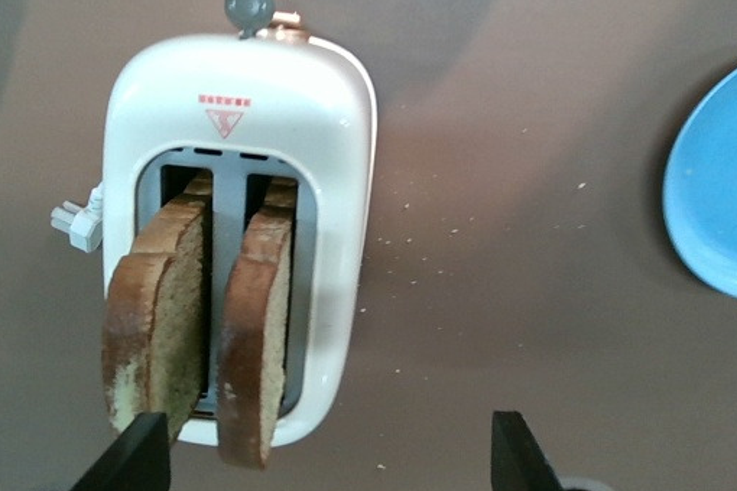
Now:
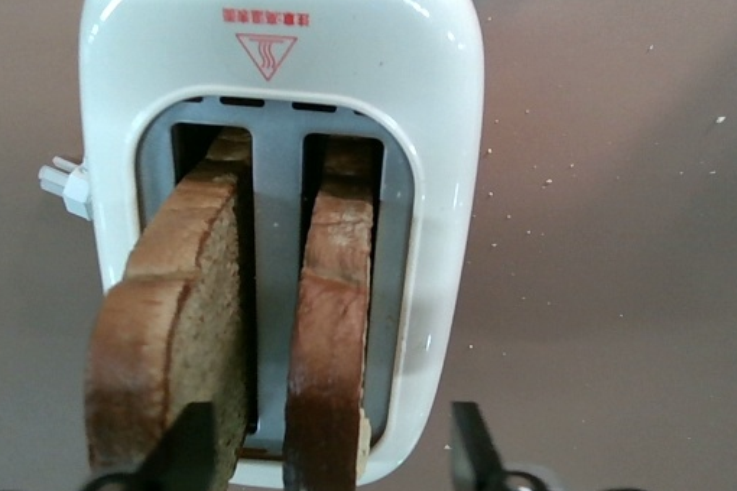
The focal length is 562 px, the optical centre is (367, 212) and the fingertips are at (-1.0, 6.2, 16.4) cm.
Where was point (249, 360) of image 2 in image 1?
[204, 340]
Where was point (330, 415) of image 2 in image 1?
[245, 333]
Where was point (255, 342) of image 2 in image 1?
[209, 326]
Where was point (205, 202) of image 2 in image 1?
[183, 215]
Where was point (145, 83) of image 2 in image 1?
[146, 138]
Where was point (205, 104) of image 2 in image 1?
[184, 153]
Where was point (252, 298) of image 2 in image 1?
[209, 290]
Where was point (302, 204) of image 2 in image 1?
[245, 221]
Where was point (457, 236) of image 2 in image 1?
[351, 245]
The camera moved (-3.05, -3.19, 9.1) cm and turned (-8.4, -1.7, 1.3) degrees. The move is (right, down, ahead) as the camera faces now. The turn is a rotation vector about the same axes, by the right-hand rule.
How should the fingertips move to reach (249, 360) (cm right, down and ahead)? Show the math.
In image 1: (204, 340)
Lens distortion: small
Corrected for the turn = (204, 340) rotated by (8.4, 1.7, -1.3) degrees = (227, 258)
Shift in y = 258 − 360 = -102 px
Pixels from centre = 258 − 212 = 46 px
Depth = (focal length × move down − pixels from centre × move ahead) ÷ shift = (562 × (-3.19) − 46 × 9.1) ÷ (-102) = (-1792.78 − 418.6) ÷ (-102) = -2211.38 ÷ (-102) = 21.7 cm
Right of the camera = (x − centre x) × depth ÷ focal length = (249 − 367) × 21.7 ÷ 562 = -4.6 cm
Down from the camera = (y − centre y) × depth ÷ focal length = (360 − 212) × 21.7 ÷ 562 = 5.7 cm
Offset = (right, down, depth) − fingertips = (-4.6, 5.7, 21.7) − (-1.0, 6.2, 16.4) = (-3.6, -0.5, 5.3) cm
If I closed now, would that point be between the fingertips? no
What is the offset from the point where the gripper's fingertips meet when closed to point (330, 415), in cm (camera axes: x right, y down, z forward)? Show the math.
In image 1: (245, 333)
Lens distortion: small
Corrected for the turn = (245, 333) rotated by (8.4, 1.7, -1.3) degrees = (266, 251)
Shift in y = 251 − 415 = -164 px
Pixels from centre = 251 − 212 = 39 px
Depth = (focal length × move down − pixels from centre × move ahead) ÷ shift = (562 × (-3.19) − 39 × 9.1) ÷ (-164) = (-1792.78 − 354.9) ÷ (-164) = -2147.68 ÷ (-164) = 13.1 cm
Right of the camera = (x − centre x) × depth ÷ focal length = (330 − 367) × 13.1 ÷ 562 = -0.9 cm
Down from the camera = (y − centre y) × depth ÷ focal length = (415 − 212) × 13.1 ÷ 562 = 4.7 cm
Offset = (right, down, depth) − fingertips = (-0.9, 4.7, 13.1) − (-1.0, 6.2, 16.4) = (0.1, -1.5, -3.3) cm
If I closed now, would that point be between the fingertips? maybe
